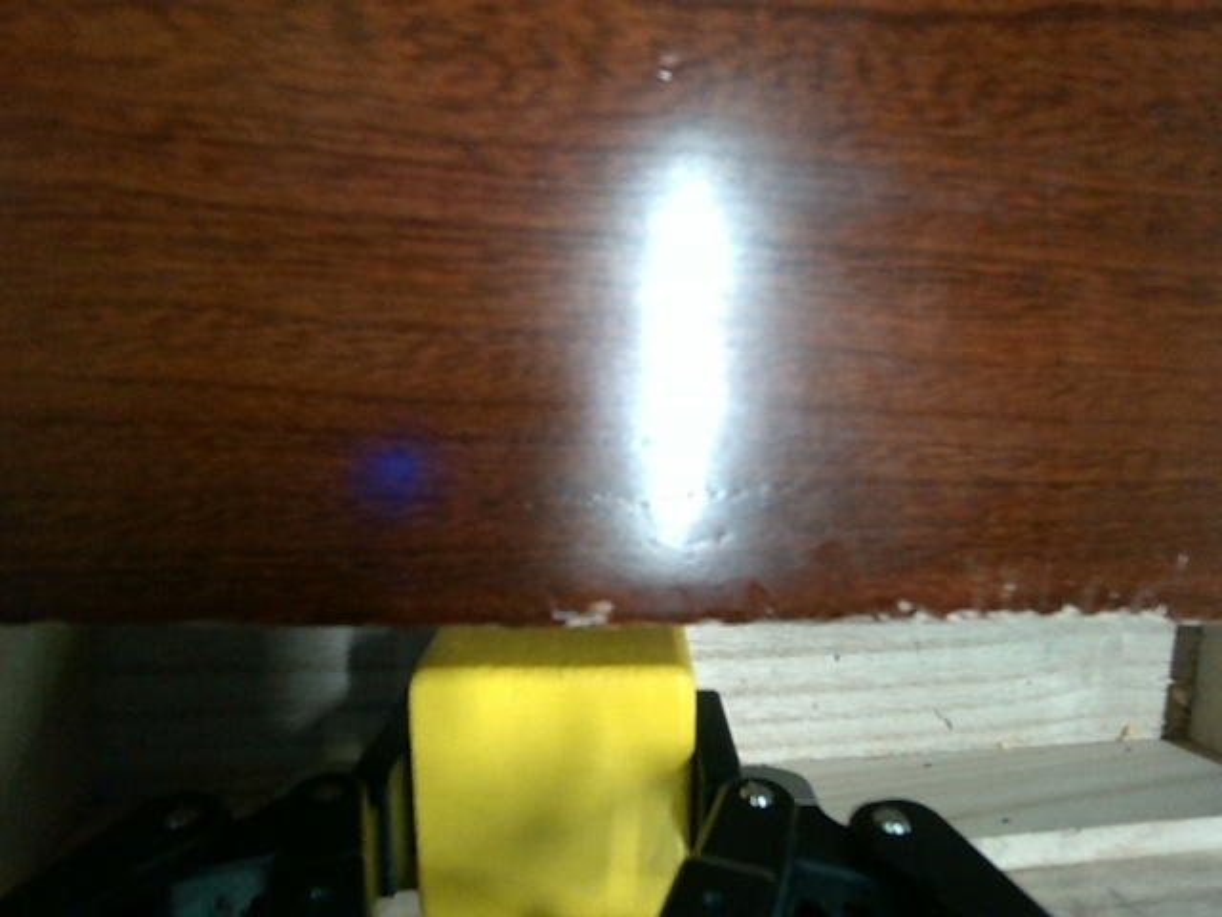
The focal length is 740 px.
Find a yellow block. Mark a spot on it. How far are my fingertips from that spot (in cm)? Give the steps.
Where the fingertips would meet: at (567, 730), depth ≈ 16.4 cm
Yellow block: at (554, 736), depth ≈ 12.5 cm
Forward = object depth − fingertip depth = 12.5 − 16.4 = -3.9 cm
Right of the fingertips ≈ 0.0 cm
Down from the fingertips ≈ -1.3 cm
Distance = √(forward² + right² + down²) = √((-3.9)² + 0.0² + (-1.3)²) = 4.1 cm
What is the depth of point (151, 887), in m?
0.096
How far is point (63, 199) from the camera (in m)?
0.078
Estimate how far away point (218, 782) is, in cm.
16.9
